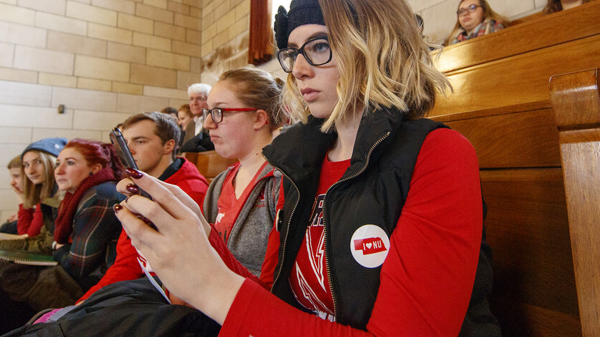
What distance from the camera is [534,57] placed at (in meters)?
1.51

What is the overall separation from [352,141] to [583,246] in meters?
0.44

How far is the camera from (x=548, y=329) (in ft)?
2.45

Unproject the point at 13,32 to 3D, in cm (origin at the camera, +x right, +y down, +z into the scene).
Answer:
(-336, -160, 431)

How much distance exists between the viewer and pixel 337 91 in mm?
738

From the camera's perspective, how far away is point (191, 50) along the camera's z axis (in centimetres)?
557

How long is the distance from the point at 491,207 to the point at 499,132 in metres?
0.18

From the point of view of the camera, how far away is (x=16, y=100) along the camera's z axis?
4.26 m

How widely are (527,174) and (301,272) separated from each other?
0.54 m

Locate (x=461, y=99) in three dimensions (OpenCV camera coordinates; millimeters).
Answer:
(809, -347, 1847)

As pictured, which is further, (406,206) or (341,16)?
(341,16)

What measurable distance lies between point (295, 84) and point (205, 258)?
60 centimetres

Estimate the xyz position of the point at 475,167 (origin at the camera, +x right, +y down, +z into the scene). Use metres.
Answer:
(0.28, 0.00, 0.60)

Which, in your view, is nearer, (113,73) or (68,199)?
(68,199)

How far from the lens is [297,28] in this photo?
0.81 meters

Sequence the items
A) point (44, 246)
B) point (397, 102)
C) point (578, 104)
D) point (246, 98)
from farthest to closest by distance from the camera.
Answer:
point (44, 246) → point (246, 98) → point (397, 102) → point (578, 104)

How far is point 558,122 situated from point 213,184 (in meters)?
1.26

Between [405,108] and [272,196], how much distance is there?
612mm

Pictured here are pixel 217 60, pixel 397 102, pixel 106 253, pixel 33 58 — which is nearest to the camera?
pixel 397 102

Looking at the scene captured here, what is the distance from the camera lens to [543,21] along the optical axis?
4.82 feet

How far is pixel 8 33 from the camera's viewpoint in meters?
4.27

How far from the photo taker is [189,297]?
1.75 ft
